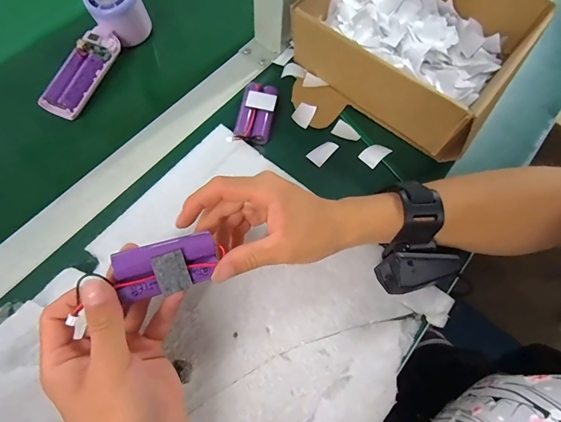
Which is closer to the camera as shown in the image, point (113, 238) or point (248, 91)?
point (113, 238)

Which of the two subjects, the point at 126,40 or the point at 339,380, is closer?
the point at 339,380

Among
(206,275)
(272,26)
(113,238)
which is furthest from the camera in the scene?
(272,26)

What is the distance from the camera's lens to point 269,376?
10.63 inches

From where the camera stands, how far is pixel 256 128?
35.1 cm

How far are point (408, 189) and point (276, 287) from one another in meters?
0.14

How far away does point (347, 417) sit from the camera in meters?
0.26

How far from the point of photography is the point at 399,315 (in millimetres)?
296

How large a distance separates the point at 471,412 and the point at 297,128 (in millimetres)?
288

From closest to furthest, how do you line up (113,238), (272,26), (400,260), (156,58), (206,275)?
(206,275)
(400,260)
(113,238)
(272,26)
(156,58)

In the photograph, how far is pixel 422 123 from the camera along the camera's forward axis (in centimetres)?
34.0

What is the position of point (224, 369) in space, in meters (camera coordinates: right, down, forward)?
(-0.045, 0.128, 0.273)

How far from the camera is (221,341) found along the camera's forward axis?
0.28 meters

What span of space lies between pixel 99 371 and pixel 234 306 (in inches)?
4.56

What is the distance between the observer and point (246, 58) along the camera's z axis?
1.328ft

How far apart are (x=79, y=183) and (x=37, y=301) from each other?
117 mm

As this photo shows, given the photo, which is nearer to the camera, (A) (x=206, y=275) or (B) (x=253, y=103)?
(A) (x=206, y=275)

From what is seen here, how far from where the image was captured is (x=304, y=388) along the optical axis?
26.6cm

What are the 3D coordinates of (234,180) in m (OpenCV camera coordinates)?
(-0.032, -0.021, 0.236)

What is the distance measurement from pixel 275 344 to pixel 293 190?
130 mm

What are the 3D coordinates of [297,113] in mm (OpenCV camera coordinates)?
(19, -108, 372)

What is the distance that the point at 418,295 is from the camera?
0.998ft

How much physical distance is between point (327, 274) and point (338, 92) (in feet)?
0.70
